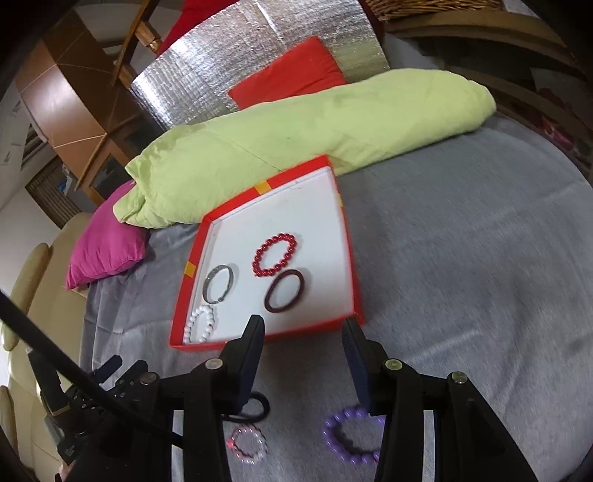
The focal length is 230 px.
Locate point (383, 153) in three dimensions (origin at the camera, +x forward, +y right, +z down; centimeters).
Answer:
(30.5, 12.8, -16.6)

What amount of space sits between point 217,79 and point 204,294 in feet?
2.841

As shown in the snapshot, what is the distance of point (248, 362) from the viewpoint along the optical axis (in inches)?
3.37

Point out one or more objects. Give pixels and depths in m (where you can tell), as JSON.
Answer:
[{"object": "grey blanket", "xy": [463, 278], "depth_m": 0.171}, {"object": "purple bead bracelet", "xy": [348, 439]}]

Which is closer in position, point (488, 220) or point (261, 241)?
point (488, 220)

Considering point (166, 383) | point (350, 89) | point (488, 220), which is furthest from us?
point (350, 89)

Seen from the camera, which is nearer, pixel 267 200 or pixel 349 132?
pixel 349 132

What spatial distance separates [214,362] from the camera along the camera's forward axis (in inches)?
3.05

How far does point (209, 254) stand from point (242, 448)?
0.314 meters

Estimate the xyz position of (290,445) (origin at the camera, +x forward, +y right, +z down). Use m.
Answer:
(0.154, -0.009, 0.164)

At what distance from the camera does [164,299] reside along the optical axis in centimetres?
39.4

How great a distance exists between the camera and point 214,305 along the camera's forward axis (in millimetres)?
302

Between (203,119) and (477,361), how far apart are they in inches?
43.72

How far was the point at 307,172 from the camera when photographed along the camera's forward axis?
1.165 ft

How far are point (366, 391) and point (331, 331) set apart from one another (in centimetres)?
13.1

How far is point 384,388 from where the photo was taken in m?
0.069

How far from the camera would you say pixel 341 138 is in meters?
0.305

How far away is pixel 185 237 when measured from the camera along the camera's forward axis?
0.516 m
